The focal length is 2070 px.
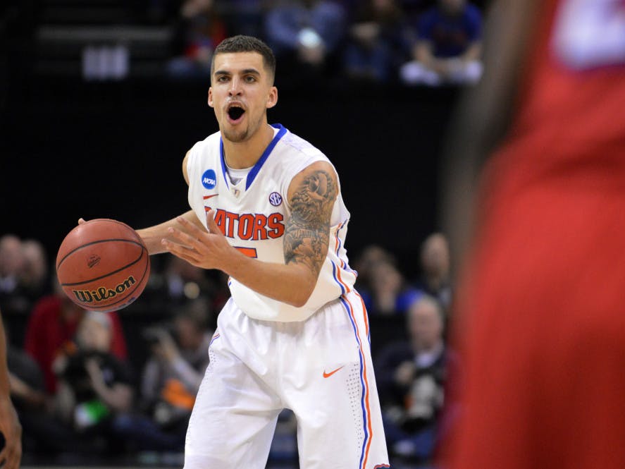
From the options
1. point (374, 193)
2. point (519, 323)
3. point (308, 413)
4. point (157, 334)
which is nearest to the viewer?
point (519, 323)

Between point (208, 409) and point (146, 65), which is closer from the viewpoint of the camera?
point (208, 409)

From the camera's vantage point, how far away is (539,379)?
321cm

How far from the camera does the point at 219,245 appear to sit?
25.6ft

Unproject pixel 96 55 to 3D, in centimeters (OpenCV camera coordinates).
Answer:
(-254, -210, 2433)

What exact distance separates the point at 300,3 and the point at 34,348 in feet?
21.6

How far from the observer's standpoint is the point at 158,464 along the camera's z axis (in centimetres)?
1708

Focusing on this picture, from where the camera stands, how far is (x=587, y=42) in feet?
10.6

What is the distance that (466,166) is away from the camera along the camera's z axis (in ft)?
10.9

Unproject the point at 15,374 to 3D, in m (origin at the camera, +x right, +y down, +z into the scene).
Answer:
(-2.48, 1.17, 17.32)

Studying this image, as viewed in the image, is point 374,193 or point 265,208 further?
point 374,193

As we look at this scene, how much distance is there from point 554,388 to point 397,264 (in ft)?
65.5

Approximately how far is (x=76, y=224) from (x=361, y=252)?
3.34m

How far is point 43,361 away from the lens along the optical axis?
18.6 m

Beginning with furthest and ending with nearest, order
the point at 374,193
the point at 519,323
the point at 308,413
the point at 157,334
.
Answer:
the point at 374,193 → the point at 157,334 → the point at 308,413 → the point at 519,323

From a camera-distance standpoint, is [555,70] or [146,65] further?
[146,65]

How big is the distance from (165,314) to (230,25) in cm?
591

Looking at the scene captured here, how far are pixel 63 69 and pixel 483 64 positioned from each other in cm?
2172

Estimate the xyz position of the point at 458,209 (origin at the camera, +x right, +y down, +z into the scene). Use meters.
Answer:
(0.23, -0.04, 3.30)

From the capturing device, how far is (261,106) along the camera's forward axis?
9.64m

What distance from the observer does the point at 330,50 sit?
23.6 metres

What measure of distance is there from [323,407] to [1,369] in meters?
1.77

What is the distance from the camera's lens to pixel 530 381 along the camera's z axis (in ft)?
10.6
